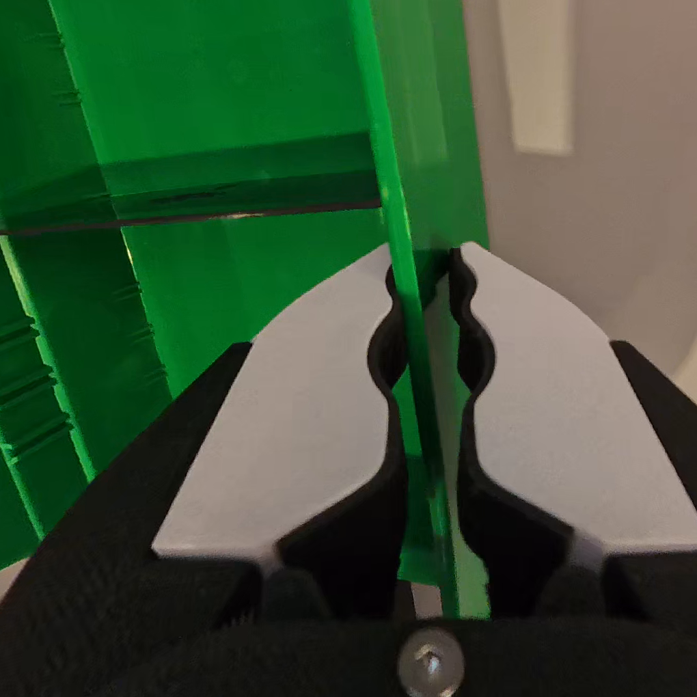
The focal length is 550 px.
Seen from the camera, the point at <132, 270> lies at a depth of 282 mm.
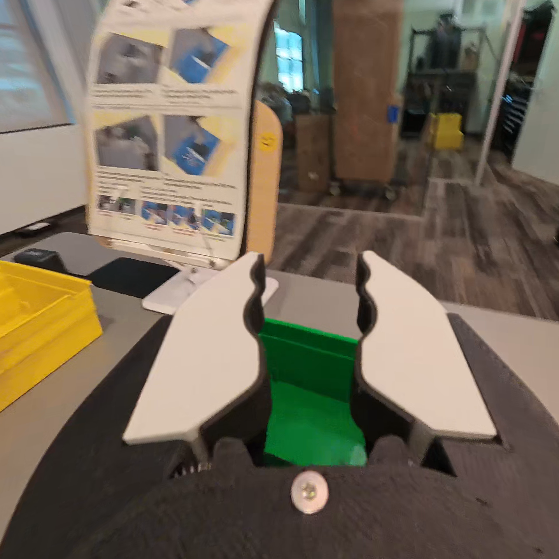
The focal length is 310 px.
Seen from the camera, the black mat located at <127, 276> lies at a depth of 728 mm.
